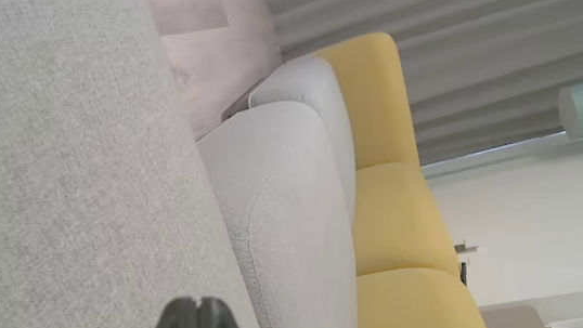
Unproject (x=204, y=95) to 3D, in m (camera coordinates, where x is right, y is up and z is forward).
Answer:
(-0.277, 0.213, 1.723)

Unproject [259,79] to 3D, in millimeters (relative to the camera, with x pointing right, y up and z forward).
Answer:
(-161, 391, 2652)

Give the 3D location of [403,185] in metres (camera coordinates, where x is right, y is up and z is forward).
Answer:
(0.473, -0.104, 2.438)

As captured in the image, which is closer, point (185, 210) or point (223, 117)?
point (185, 210)

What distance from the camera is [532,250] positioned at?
225.4 cm

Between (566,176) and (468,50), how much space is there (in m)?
1.009

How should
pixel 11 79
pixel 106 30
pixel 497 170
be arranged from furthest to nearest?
pixel 497 170, pixel 106 30, pixel 11 79

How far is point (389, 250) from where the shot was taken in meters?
1.823

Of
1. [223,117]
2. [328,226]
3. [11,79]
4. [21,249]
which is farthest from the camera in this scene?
[223,117]

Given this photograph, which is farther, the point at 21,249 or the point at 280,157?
the point at 280,157

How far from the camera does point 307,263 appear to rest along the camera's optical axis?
0.750 m

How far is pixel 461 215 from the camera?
2779 mm

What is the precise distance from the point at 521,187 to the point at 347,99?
3.274 feet

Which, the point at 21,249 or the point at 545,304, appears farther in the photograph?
the point at 545,304

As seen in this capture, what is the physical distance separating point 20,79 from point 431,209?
2.122m

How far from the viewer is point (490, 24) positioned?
11.510 feet

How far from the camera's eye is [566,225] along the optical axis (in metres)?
2.411

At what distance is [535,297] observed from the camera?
6.299 feet

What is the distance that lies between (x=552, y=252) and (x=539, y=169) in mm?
1030

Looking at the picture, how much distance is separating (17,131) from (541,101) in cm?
378.0

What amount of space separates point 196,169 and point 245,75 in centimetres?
206.3

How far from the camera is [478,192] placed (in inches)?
118.58

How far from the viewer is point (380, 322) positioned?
142.7cm
